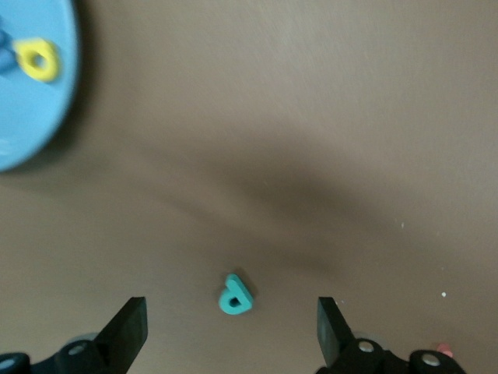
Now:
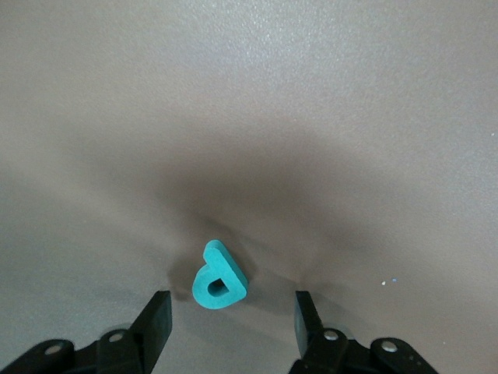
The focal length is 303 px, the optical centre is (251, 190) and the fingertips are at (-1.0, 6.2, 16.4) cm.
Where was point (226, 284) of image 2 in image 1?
[239, 300]
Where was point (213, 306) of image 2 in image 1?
[231, 312]
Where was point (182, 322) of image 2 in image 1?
[212, 321]
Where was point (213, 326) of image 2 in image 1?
[231, 324]
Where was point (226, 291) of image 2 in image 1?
[239, 304]
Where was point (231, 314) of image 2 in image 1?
[242, 317]
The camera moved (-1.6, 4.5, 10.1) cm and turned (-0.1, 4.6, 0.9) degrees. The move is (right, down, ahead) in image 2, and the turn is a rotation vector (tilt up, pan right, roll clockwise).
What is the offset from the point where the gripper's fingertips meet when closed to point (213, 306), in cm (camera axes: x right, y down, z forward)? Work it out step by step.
Same point in image 1: (231, 312)
Lens distortion: small
Corrected for the turn = (231, 312) rotated by (0.1, -4.6, -0.9) degrees = (208, 313)
Disparity in y = 313 - 306 = 7 px, too small to triangulate
Estimated depth ~ 15.0 cm
Right of the camera = (x - centre x) * depth / focal length = (213 - 251) * 15.0 / 303 = -1.9 cm
Down from the camera = (y - centre y) * depth / focal length = (306 - 190) * 15.0 / 303 = 5.7 cm
Offset = (right, down, depth) - fingertips = (-1.9, 5.7, 15.0) - (-1.0, 6.2, 16.4) = (-0.9, -0.5, -1.4) cm
Between the fingers? yes
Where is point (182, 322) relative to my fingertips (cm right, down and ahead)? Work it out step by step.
Same point in image 1: (212, 321)
Lens distortion: small
Corrected for the turn = (212, 321) rotated by (0.1, -4.6, -0.9) degrees = (189, 323)
Disparity in x = 189 - 182 = 7 px, too small to triangulate
Estimated depth ~ 16.1 cm
Right of the camera = (x - centre x) * depth / focal length = (182 - 251) * 16.1 / 303 = -3.7 cm
Down from the camera = (y - centre y) * depth / focal length = (322 - 190) * 16.1 / 303 = 7.0 cm
Offset = (right, down, depth) - fingertips = (-3.7, 7.0, 16.1) - (-1.0, 6.2, 16.4) = (-2.7, 0.8, -0.3) cm
Between the fingers? maybe
